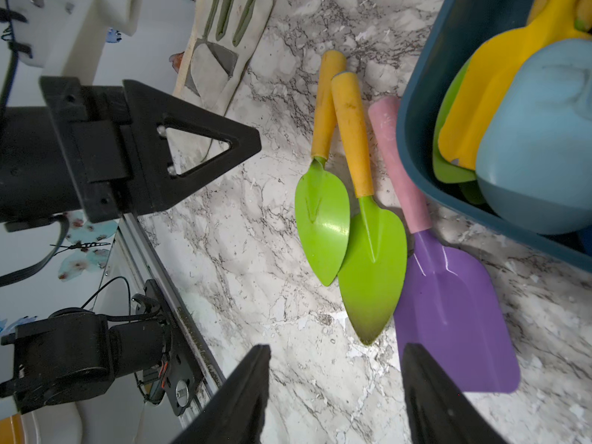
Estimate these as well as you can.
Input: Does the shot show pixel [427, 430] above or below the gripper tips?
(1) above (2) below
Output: 2
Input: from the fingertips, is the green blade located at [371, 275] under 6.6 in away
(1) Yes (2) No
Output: 1
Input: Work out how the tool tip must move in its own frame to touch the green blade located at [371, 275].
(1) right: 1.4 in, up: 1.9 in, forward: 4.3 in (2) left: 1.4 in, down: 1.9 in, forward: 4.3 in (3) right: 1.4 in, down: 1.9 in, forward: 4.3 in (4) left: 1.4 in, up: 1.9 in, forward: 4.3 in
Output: 3
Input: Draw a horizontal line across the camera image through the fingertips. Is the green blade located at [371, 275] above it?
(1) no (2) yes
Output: 2
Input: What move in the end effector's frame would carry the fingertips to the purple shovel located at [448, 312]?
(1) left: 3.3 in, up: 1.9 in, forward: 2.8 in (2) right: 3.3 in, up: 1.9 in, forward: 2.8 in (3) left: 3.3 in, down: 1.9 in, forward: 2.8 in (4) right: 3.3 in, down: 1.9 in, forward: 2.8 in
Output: 4
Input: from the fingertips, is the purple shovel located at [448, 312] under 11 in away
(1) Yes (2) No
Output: 1
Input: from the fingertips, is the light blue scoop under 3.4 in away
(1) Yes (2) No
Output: 2
